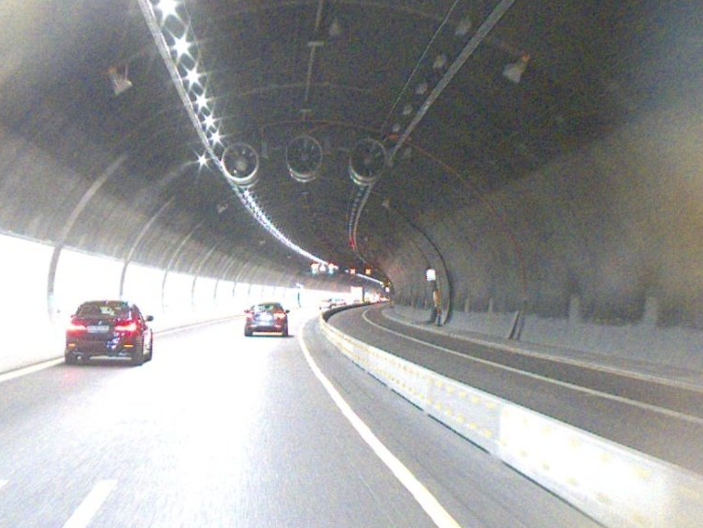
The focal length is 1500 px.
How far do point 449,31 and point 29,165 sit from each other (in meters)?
10.6

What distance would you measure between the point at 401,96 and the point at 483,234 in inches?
702

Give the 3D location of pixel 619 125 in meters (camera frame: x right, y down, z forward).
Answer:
(6.14, -3.02, 34.81)

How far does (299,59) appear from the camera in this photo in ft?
142

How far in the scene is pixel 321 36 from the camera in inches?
1506

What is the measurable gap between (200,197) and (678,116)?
152 feet

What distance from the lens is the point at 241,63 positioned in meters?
42.4

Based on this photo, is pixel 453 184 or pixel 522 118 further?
pixel 453 184

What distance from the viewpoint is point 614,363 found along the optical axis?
37677 millimetres

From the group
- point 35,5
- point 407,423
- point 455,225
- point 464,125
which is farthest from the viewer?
point 455,225

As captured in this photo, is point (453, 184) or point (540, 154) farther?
point (453, 184)

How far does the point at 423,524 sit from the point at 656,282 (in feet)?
95.5

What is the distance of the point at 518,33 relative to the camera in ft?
111

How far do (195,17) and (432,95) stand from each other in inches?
523

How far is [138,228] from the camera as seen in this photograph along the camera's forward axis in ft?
214

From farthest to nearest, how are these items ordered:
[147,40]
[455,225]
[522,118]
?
[455,225]
[522,118]
[147,40]

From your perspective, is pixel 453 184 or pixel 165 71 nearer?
pixel 165 71

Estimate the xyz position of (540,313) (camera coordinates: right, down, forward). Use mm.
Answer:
(6869, 1729, 54841)

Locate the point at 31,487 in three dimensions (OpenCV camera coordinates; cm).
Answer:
(-262, 175, 1214)

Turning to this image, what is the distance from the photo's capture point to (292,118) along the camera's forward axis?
2241 inches

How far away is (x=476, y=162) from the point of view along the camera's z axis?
53265mm

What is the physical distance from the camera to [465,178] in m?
57.7

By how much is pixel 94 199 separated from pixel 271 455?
3503 centimetres
